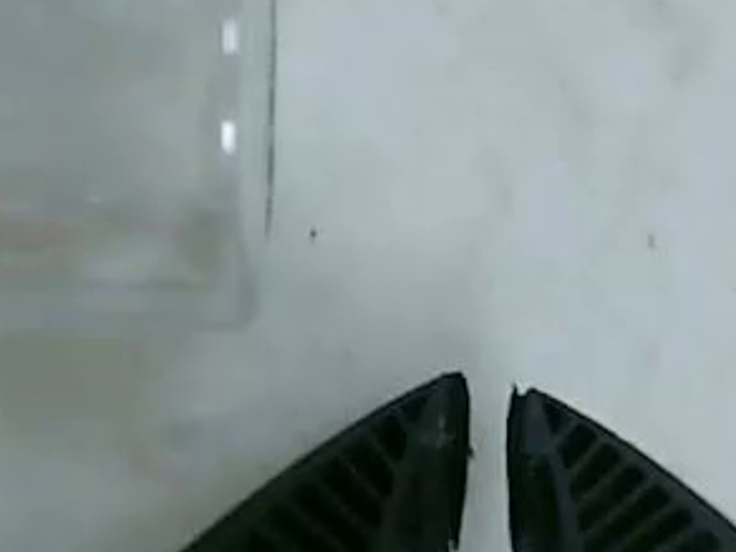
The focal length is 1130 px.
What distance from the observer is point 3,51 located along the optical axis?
128 millimetres

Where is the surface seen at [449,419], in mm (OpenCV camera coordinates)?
(9, 16, 125)

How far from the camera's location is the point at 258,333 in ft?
0.441

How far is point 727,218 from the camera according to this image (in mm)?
131

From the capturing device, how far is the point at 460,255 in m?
0.131

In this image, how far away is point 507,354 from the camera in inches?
5.28

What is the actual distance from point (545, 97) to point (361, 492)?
51mm

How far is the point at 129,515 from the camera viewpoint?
13.4 centimetres

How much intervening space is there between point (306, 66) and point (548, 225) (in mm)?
33

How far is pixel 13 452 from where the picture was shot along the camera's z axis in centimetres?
13.4

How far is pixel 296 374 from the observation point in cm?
13.5

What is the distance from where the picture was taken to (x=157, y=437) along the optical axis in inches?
5.30

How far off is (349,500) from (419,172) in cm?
3.9

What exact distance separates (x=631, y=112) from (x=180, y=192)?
52 mm

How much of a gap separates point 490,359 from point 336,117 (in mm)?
33

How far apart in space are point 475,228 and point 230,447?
0.038 m

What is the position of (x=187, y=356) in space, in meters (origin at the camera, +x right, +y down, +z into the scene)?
(-0.020, 0.009, 0.135)

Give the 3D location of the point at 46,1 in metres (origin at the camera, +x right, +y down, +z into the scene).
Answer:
(-0.034, -0.029, 0.129)
